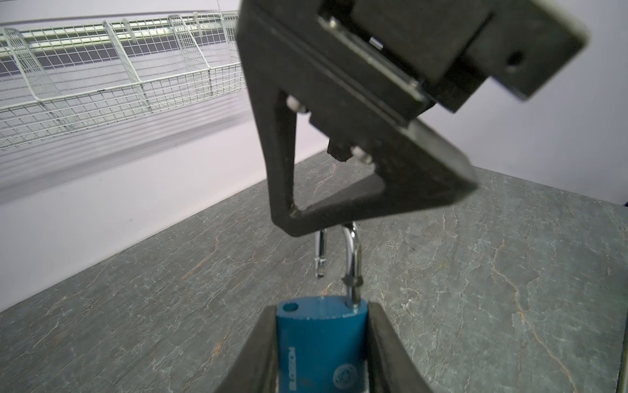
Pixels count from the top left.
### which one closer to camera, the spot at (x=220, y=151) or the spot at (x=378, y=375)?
the spot at (x=378, y=375)

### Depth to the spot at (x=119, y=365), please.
312 millimeters

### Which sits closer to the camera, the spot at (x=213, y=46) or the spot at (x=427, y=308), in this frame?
the spot at (x=427, y=308)

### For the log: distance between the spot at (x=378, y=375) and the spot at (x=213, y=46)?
645 millimeters

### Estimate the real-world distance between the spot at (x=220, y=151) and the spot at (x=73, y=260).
385 millimeters

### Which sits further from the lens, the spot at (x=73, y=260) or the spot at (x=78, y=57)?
the spot at (x=73, y=260)

